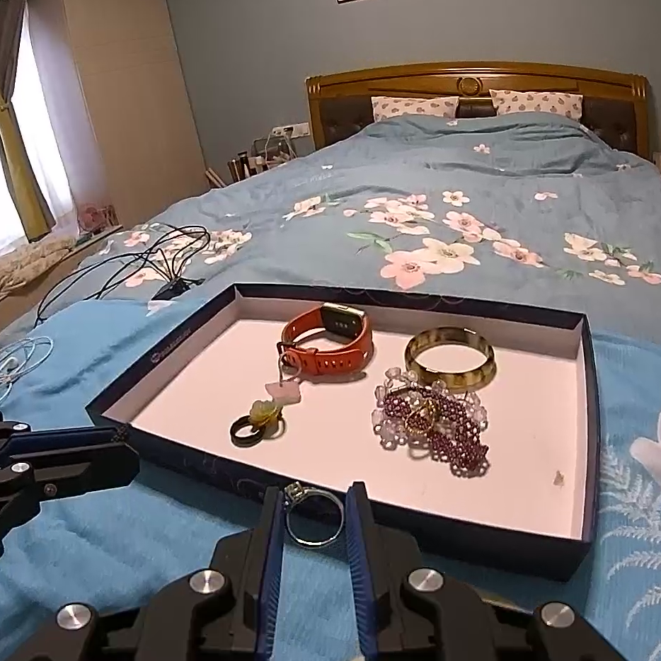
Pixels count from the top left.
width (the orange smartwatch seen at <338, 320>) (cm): 7.0
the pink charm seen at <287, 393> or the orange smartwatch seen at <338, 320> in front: pink charm
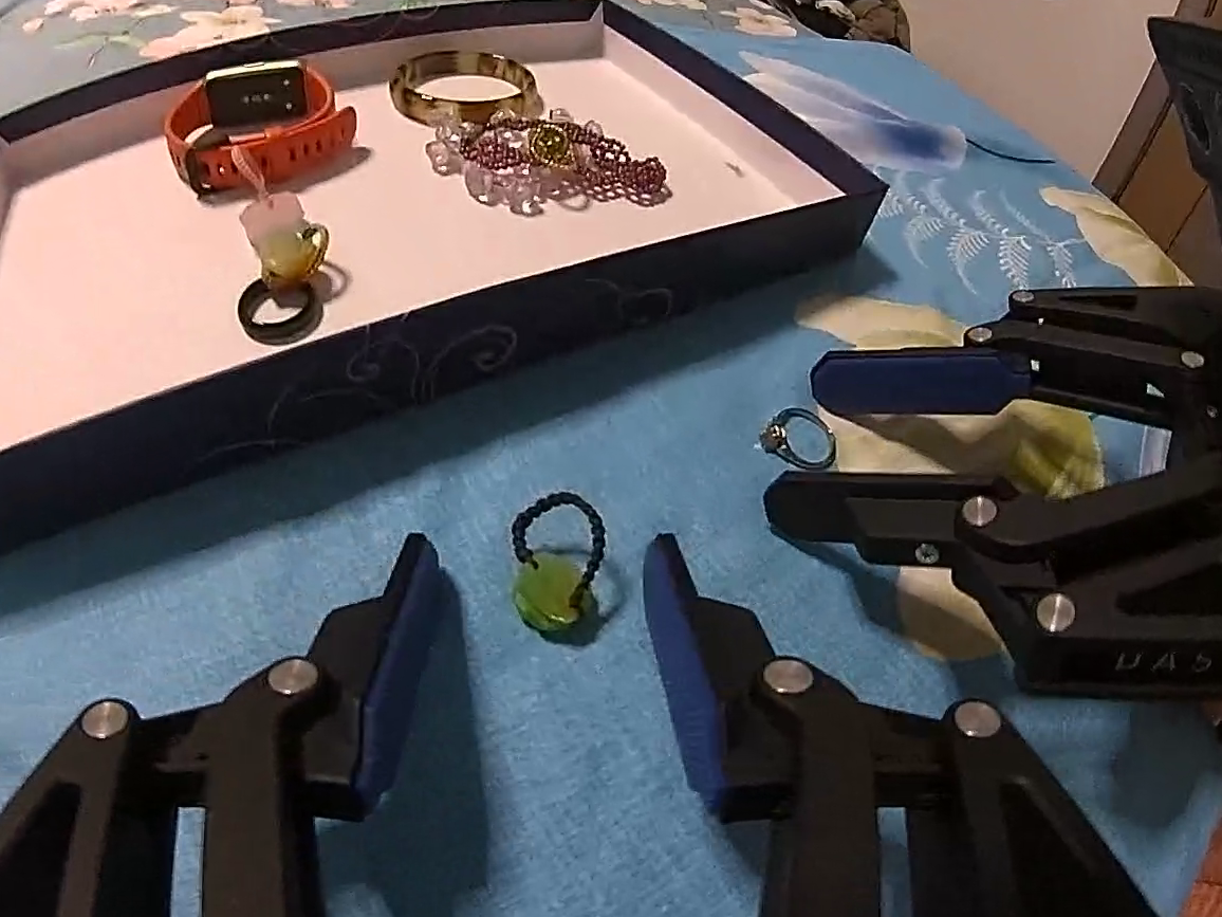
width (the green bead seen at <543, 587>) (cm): 1.4
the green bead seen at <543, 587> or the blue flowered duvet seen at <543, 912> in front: blue flowered duvet
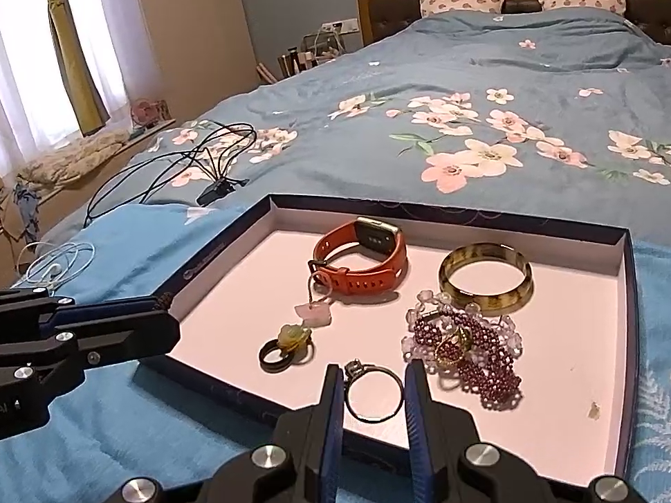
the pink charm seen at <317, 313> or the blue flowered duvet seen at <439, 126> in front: pink charm
